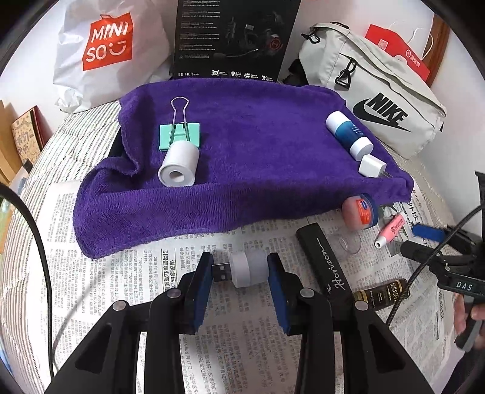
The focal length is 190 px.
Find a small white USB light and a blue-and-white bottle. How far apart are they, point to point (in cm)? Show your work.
Small white USB light: at (249, 268), depth ≈ 10.7 cm
Blue-and-white bottle: at (348, 136), depth ≈ 20.6 cm
Difference across the image ≈ 19.5 cm
Depth difference = 20.6 - 10.7 = 9.9 cm
Distance = √(difference across the image² + depth difference²) = √(19.5² + 9.9²) = 21.9 cm
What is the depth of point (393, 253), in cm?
15.2
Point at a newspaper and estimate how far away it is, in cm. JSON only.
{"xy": [127, 272], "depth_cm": 11.1}
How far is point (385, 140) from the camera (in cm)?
28.8
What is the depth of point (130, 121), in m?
0.150
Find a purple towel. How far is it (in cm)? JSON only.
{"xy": [258, 169], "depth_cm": 17.4}
